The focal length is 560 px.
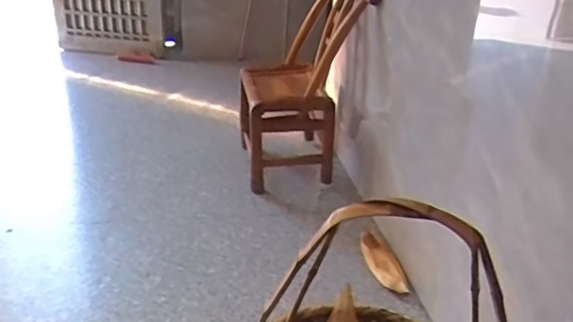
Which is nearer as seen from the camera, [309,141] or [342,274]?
[342,274]

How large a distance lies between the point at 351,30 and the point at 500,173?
0.728 metres

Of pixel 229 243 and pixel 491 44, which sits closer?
pixel 229 243

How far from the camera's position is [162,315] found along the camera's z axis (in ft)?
4.090

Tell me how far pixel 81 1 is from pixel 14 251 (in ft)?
4.564

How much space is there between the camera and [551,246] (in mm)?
834

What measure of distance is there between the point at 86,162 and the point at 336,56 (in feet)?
2.903

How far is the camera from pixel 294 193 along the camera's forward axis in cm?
171.7

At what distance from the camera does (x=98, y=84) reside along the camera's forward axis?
226.8cm

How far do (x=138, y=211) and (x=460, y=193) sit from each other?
2.920ft

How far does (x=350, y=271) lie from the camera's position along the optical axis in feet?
4.628

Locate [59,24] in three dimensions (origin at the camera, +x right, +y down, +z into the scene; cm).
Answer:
(-102.4, -61.4, 249.0)

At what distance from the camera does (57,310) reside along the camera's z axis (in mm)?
1239

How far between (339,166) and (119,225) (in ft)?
2.502

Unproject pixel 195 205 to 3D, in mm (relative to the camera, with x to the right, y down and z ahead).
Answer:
(-265, 130, 1617)

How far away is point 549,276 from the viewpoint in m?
0.853

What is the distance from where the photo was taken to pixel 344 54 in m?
1.687

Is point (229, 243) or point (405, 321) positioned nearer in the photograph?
point (405, 321)

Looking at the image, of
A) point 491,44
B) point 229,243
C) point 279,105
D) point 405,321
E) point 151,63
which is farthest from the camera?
point 151,63

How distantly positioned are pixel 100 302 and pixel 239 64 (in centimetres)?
169.9

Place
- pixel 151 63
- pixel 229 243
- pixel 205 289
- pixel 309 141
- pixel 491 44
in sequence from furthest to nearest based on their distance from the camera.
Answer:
pixel 151 63 > pixel 491 44 > pixel 309 141 > pixel 229 243 > pixel 205 289

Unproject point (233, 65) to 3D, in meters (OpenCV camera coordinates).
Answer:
(-0.260, -0.469, 2.744)

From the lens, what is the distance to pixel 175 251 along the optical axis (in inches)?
56.51
